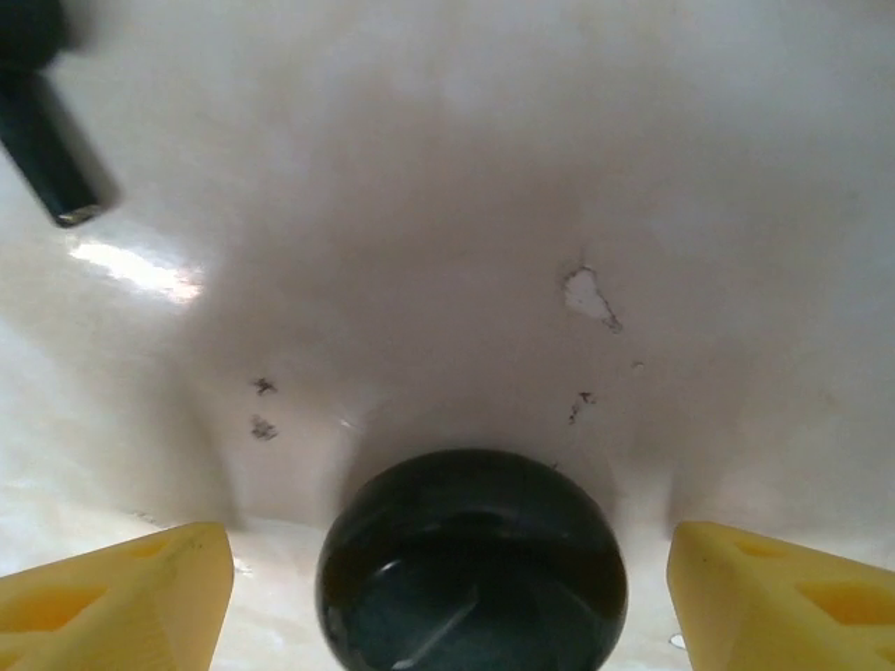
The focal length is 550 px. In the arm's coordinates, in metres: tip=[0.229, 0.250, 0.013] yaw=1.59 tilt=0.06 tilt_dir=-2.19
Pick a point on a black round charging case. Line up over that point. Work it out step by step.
Black round charging case: pixel (470, 561)
Going straight down, the gripper lands at: (451, 549)
Error right in the image ≈ 0.003 m
Error up in the image ≈ 0.010 m, after correcting for the viewing angle (in raw pixels, the point is below the landing spot)
Image right, in the arm's axes = (cos(yaw), sin(yaw)) = (cos(1.59), sin(1.59)) = (-0.019, 1.000)
Image up, in the arm's axes = (-sin(yaw), cos(yaw)) = (-1.000, -0.019)
Move = error right · image right + error up · image up = 0.003 · (-0.019, 1.000) + 0.010 · (-1.000, -0.019) = (-0.010, 0.003) m
New position = tip + move = (0.229, 0.250) + (-0.010, 0.003) = (0.219, 0.253) m
Distance to move = √((-0.010)² + 0.003²) = 0.010 m
Lined up before moving (within 0.02 m)? 0.010 < 0.02, so yes
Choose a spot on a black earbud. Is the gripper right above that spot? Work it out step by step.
Black earbud: pixel (53, 158)
Going straight down, the gripper lands at: (451, 549)
Error right in the image ≈ -0.052 m
Error up in the image ≈ 0.063 m
Image right, in the arm's axes = (cos(yaw), sin(yaw)) = (cos(1.59), sin(1.59)) = (-0.019, 1.000)
Image up, in the arm's axes = (-sin(yaw), cos(yaw)) = (-1.000, -0.019)
Move = error right · image right + error up · image up = -0.052 · (-0.019, 1.000) + 0.063 · (-1.000, -0.019) = (-0.062, -0.053) m
New position = tip + move = (0.229, 0.250) + (-0.062, -0.053) = (0.167, 0.197) m
Distance to move = √((-0.062)² + (-0.053)²) = 0.082 m
Lined up (within 0.02 m)? 0.082 ≥ 0.02, so no
